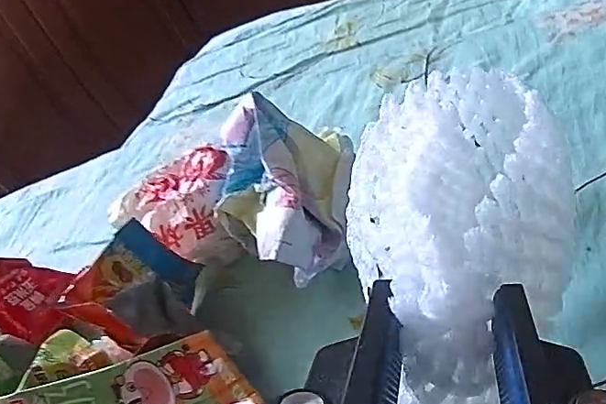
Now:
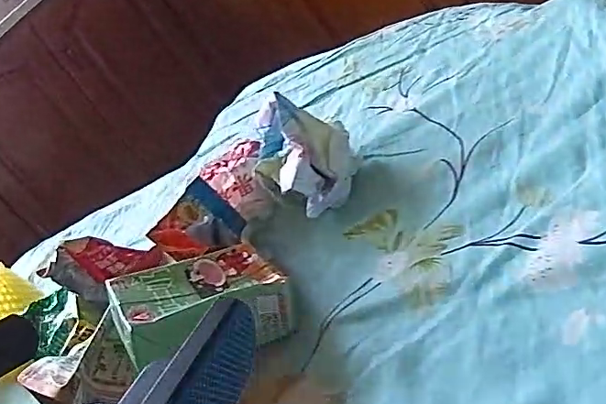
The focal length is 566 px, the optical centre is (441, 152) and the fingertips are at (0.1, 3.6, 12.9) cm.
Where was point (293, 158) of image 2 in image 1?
[277, 202]
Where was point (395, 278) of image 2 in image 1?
out of view
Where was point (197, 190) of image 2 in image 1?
[132, 234]
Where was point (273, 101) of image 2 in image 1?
[251, 106]
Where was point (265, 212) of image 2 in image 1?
[230, 254]
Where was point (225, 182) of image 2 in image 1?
[174, 215]
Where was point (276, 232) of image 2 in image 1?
[247, 282]
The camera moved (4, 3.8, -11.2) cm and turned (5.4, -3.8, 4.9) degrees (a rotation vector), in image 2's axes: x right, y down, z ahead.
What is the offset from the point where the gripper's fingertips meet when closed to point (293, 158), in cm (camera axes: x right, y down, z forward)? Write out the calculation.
Match in image 1: (277, 202)
Lens distortion: small
Without the rotation = (277, 202) rotated by (-5.4, 3.8, -4.9) degrees = (322, 267)
Shift in y = 267 − 158 = 109 px
Pixels from centre = 267 − 152 = 115 px
Depth = (focal length × move down − pixels from centre × move ahead) / shift = (566 × 3.8 − 115 × (-11.2)) / 109 = (2150.8 − (-1288)) / 109 = 3438.8 / 109 = 31.5 cm
Right of the camera ≈ -8.5 cm
Down from the camera ≈ 0.3 cm
Offset = (right, down, depth) − fingertips = (-8.5, 0.3, 31.5) − (0.1, 3.6, 12.9) = (-8.6, -3.3, 18.6) cm
If I closed now, would that point be between the fingertips? no
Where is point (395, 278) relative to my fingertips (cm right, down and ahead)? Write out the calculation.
Match in image 1: out of view, so can't triangulate
Depth ≈ 25.8 cm
Right of the camera ≈ -2.1 cm
Down from the camera ≈ 5.9 cm
Offset = (right, down, depth) − fingertips = (-2.1, 5.9, 25.8) − (0.1, 3.6, 12.9) = (-2.2, 2.3, 12.9) cm
If I closed now, would that point be between the fingertips? no
